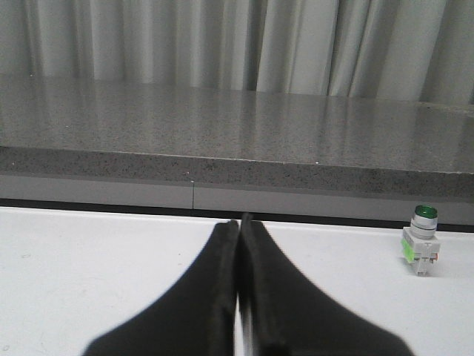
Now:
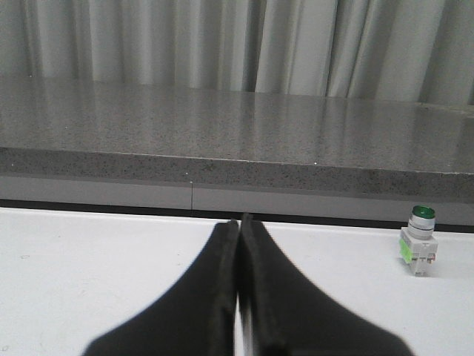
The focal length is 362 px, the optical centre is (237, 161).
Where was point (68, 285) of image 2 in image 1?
[69, 285]
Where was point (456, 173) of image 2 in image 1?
[459, 172]
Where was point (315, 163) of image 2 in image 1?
[316, 162]
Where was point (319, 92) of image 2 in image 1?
[320, 91]
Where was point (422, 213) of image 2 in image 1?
[424, 213]
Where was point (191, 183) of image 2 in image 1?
[192, 182]
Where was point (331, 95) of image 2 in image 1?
[332, 94]
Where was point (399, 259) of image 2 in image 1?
[401, 259]
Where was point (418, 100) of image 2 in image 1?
[419, 99]
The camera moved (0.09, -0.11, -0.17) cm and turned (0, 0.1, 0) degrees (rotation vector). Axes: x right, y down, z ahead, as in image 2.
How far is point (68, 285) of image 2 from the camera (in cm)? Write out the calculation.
In image 1: (69, 285)
Lens distortion: small
Without the rotation = (69, 285) rotated by (0, -0.1, 0) degrees = (68, 285)
Parallax in x = 68 − 68 = 0 px, too small to triangulate
Estimated depth ≈ 39.4 cm
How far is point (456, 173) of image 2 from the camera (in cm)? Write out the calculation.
In image 1: (459, 172)
Lens distortion: small
Without the rotation = (459, 172) rotated by (0, -0.1, 0) degrees = (458, 172)
Parallax in x = 458 − 456 = 2 px, too small to triangulate
Estimated depth ≈ 51.3 cm
